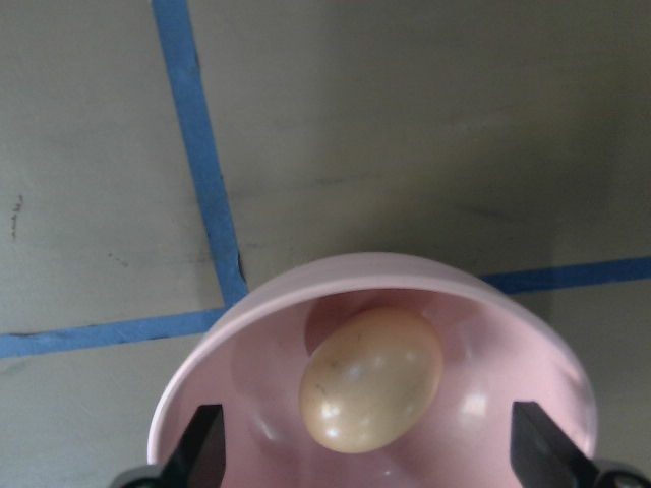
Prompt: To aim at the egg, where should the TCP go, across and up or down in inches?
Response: right: 0.1, then up: 0.4

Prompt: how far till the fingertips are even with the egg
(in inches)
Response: 0.2

